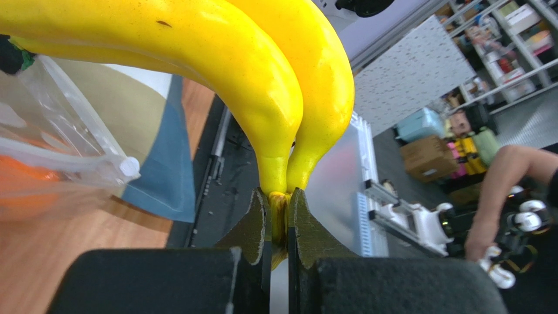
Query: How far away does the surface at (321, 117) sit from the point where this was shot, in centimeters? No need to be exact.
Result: around 12 cm
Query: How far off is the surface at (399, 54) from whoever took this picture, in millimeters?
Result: around 2271 mm
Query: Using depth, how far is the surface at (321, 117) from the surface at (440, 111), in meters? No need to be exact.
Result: around 4.27 m
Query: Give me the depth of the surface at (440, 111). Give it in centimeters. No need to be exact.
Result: around 379 cm
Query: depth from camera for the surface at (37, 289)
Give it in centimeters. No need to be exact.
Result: around 32 cm
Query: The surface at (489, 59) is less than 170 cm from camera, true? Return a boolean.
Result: false
